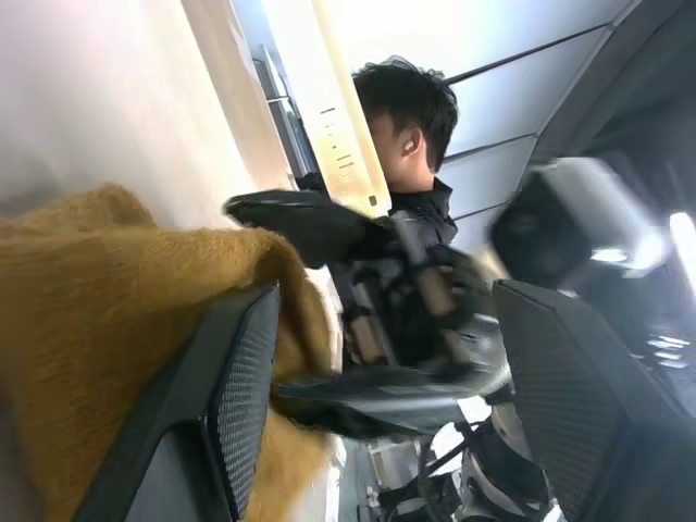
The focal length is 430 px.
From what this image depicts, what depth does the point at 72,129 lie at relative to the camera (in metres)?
0.130

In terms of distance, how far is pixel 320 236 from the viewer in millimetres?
161

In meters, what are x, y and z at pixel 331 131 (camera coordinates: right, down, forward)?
(-0.016, -0.112, 0.364)

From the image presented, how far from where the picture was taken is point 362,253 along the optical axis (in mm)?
177

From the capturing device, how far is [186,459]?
0.192 ft

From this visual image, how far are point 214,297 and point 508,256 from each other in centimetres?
11.1

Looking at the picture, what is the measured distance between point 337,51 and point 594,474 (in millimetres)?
347

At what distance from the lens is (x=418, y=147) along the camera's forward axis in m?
0.928

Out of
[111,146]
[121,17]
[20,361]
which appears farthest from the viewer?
[121,17]

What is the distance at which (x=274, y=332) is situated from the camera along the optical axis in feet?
0.339

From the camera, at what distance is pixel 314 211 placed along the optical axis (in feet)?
0.509

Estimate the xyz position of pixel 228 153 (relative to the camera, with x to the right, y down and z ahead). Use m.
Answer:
(-0.092, -0.082, 0.322)

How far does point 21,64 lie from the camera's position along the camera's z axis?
0.388 feet

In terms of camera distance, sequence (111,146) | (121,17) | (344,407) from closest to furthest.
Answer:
(344,407) → (111,146) → (121,17)

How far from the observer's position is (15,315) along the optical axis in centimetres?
6.4

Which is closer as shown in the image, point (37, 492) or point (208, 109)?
point (37, 492)

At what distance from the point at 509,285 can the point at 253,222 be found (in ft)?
0.296

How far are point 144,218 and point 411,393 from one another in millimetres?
93

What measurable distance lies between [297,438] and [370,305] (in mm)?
69

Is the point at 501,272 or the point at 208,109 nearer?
the point at 501,272

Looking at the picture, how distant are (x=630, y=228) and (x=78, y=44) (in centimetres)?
20.0

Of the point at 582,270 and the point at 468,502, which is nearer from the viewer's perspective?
the point at 582,270

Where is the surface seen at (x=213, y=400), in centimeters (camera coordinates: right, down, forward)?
(-1.9, 2.0, 6.0)
